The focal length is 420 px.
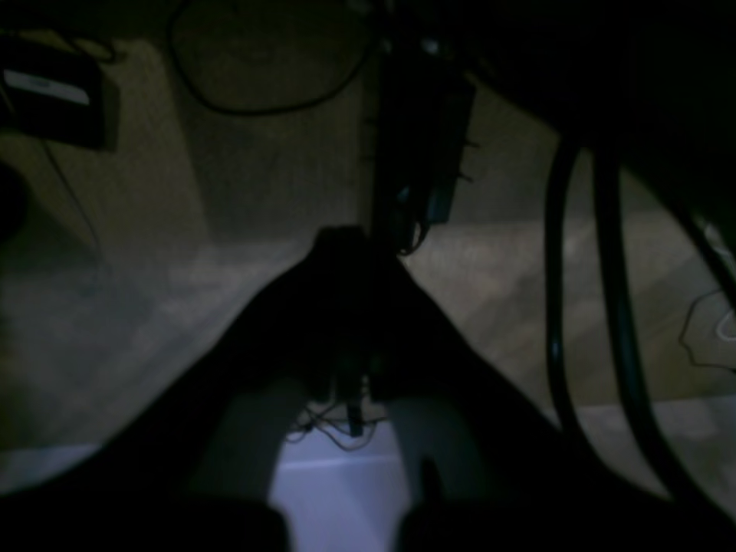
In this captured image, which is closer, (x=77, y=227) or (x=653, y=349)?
(x=77, y=227)

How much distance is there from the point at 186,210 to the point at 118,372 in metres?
0.481

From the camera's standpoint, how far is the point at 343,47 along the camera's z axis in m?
0.523

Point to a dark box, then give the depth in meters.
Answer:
(37, 92), 0.501 meters

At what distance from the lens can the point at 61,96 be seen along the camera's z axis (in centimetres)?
50.7

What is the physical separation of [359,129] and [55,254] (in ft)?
1.840

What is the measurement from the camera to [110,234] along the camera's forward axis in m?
0.671

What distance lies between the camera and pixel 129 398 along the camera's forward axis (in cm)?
95.6

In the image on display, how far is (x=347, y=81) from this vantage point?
0.550 meters

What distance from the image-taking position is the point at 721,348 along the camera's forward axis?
1.119 m

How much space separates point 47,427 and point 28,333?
0.372 m

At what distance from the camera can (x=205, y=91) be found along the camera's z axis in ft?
1.783

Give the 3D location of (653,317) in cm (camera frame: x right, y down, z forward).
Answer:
(67.2, 9.7, 102.0)

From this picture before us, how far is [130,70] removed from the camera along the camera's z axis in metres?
0.518

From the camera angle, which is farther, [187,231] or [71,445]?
[71,445]

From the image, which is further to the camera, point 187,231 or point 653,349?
point 653,349

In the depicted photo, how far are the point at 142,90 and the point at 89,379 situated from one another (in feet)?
2.252

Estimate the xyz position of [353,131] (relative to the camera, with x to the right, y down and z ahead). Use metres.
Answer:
(-0.022, -0.205, 0.594)
